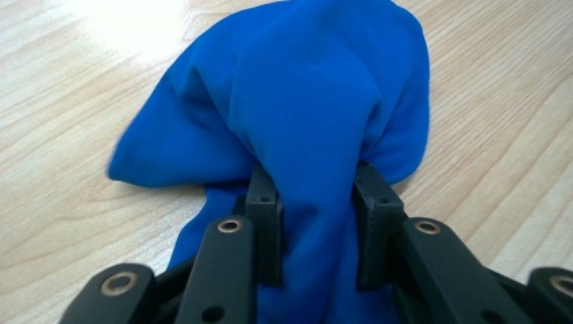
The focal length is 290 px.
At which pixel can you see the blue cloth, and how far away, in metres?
(297, 115), 0.075 metres

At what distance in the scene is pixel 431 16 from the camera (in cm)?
16.5

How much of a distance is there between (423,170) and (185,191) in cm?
10.2

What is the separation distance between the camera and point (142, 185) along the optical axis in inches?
4.41

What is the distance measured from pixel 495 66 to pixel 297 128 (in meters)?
0.136

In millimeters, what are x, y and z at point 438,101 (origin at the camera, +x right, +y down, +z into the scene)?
(74, -29, 141)

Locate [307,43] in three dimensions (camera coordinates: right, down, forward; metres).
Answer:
(0.006, -0.032, 0.080)

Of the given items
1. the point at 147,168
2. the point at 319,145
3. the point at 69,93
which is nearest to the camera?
the point at 319,145

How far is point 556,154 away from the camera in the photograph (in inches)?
5.10

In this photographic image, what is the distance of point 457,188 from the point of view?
12.3 cm

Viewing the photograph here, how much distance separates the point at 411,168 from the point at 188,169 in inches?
3.02

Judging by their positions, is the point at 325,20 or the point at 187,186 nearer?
the point at 325,20

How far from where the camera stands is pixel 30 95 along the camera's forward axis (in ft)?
0.465

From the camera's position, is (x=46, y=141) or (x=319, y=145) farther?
(x=46, y=141)

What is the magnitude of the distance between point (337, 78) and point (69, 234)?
0.117m

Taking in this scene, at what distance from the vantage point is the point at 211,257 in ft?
0.199

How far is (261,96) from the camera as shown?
0.249 ft

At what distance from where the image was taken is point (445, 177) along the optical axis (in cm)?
12.5
